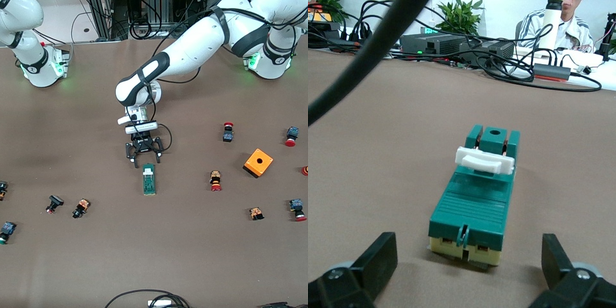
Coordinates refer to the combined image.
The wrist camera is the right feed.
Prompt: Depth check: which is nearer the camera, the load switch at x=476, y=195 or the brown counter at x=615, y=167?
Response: The load switch.

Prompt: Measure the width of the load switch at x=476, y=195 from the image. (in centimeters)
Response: Approximately 4.3 centimetres.

